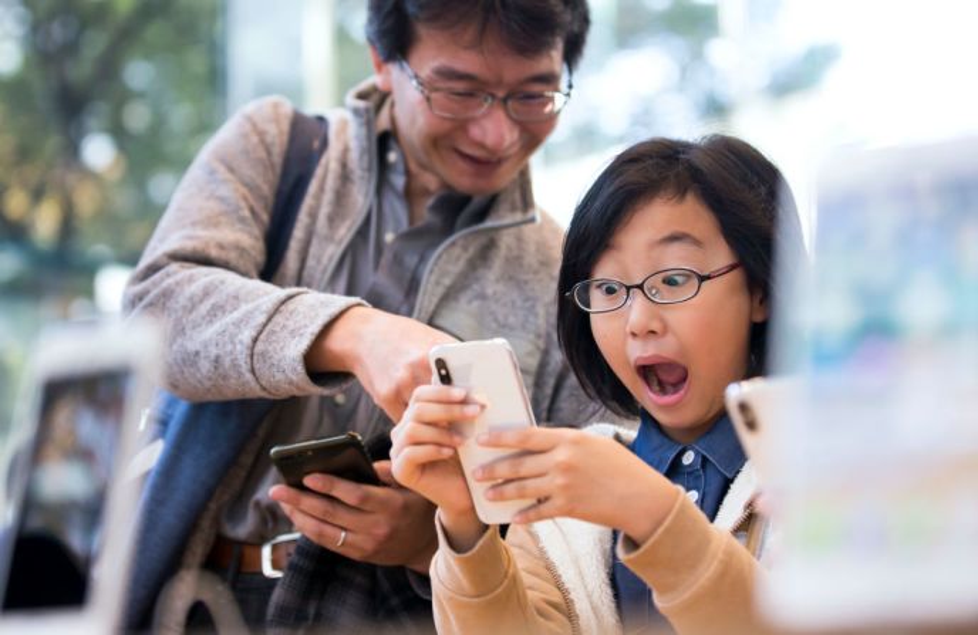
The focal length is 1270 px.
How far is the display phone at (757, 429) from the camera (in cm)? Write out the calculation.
Edge pixels: (763, 377), (763, 482)
Physical size parallel to the image plane ≈ 7.6 cm
Apparent size = 482 - 377 = 105 px
Distance from the camera = focal length · physical size / apparent size = 1270 · 7.6 / 105 = 91.9 cm
